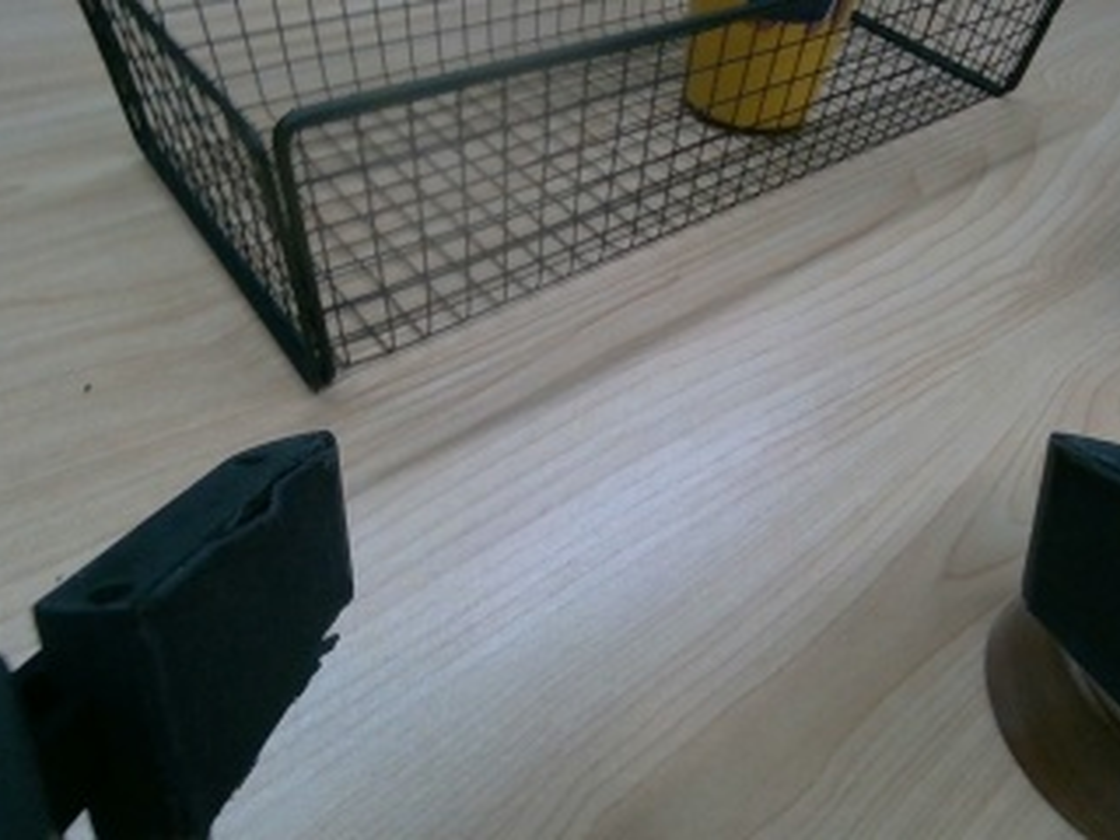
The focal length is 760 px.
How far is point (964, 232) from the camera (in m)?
0.301
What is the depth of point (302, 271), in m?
0.181
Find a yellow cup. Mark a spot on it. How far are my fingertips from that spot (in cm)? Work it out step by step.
Where the fingertips would meet: pixel (677, 471), depth ~ 11.4 cm
Yellow cup: pixel (757, 61), depth ~ 30.1 cm
Ahead = object depth - fingertip depth = 30.1 - 11.4 = 18.7 cm
Right of the fingertips ~ 4.8 cm
Down from the fingertips ~ -15.1 cm
Straight-line distance = sqrt(ahead**2 + right**2 + down**2) = sqrt(18.7**2 + 4.8**2 + (-15.1)**2) = 24.5 cm
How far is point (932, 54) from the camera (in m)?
0.403
